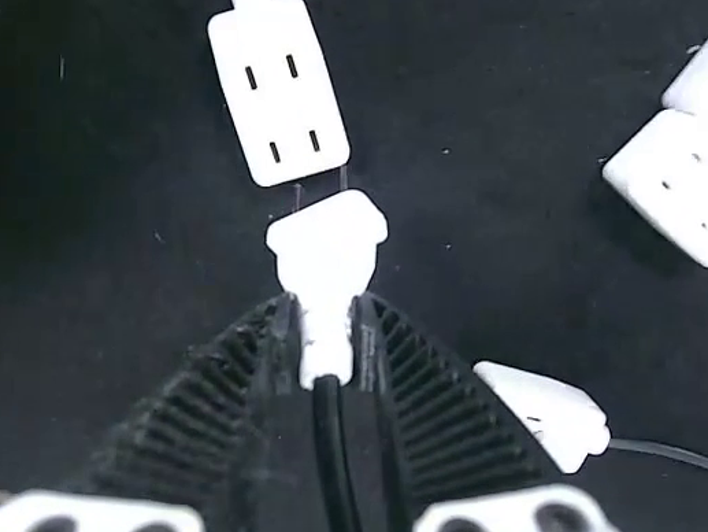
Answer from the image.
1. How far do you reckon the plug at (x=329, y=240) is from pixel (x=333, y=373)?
Estimated: 28 millimetres.
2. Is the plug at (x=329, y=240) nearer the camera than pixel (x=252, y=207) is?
yes
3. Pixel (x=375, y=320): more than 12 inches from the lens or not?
no
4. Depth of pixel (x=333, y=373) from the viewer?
Roughly 121 millimetres from the viewpoint.
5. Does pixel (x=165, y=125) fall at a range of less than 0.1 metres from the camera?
no
